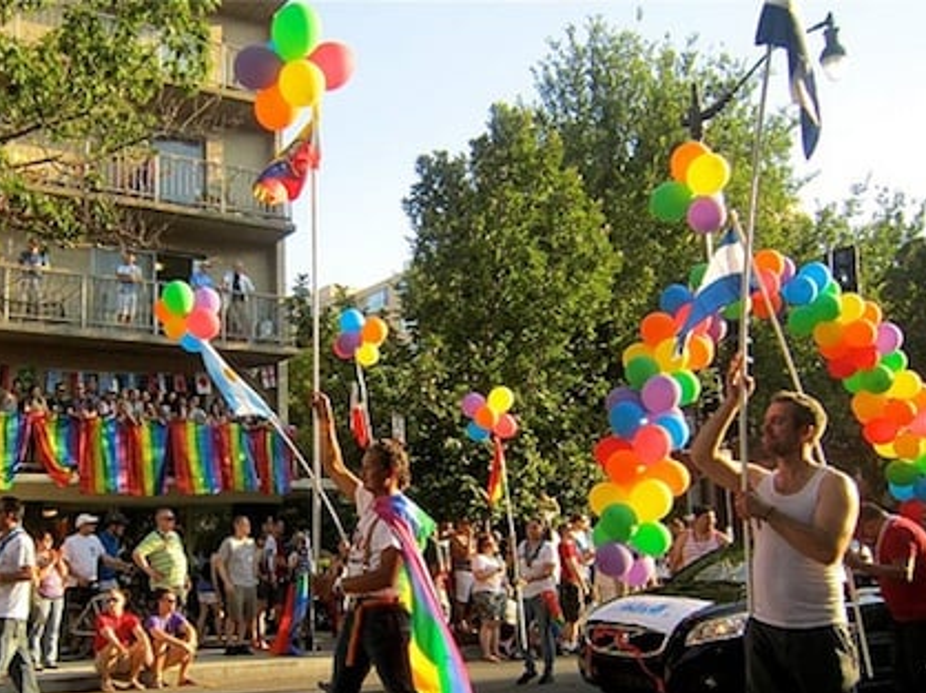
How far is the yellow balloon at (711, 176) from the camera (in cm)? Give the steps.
Edge pixels: (685, 174), (731, 174)
True span ≈ 31.1 cm
Span in the image = 731 − 685 = 46 px
Focal length ≈ 1070 px
Depth = focal length × true span / span in the image = 1070 × 31.1 / 46 = 723.4 cm
